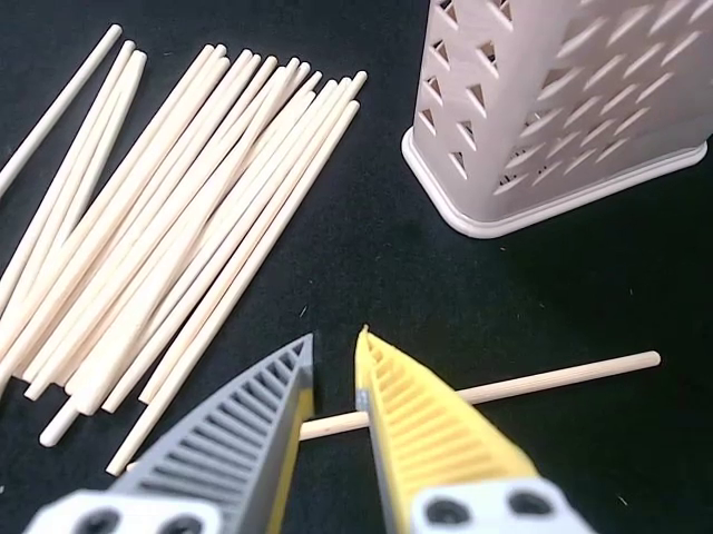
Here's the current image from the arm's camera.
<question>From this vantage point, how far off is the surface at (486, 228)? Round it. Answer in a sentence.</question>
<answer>The range from the camera to the surface at (486, 228) is 0.22 meters.</answer>
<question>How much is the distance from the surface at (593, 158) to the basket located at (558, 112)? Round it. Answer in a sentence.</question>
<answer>The basket located at (558, 112) lies at a distance from the surface at (593, 158) of about 0.05 meters.</answer>
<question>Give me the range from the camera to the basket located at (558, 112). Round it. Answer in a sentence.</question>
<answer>The camera sees the basket located at (558, 112) at a depth of 0.17 meters.</answer>
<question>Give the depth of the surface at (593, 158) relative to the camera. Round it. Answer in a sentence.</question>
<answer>The photo places the surface at (593, 158) at a depth of 0.20 meters.</answer>
